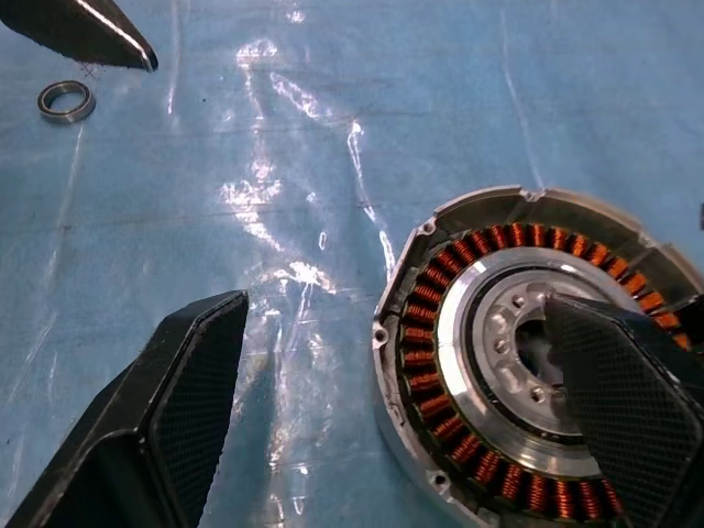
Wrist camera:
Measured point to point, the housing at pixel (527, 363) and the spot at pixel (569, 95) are 14.3 centimetres apart.
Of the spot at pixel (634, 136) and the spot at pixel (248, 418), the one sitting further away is the spot at pixel (634, 136).
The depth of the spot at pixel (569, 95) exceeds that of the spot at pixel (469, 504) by 9.7 centimetres.
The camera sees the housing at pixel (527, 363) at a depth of 11.8 centimetres.
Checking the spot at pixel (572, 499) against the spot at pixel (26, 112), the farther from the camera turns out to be the spot at pixel (26, 112).
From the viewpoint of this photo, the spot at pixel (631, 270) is 12.8 centimetres away.
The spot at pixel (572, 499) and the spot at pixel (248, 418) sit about 8.4 centimetres from each other.
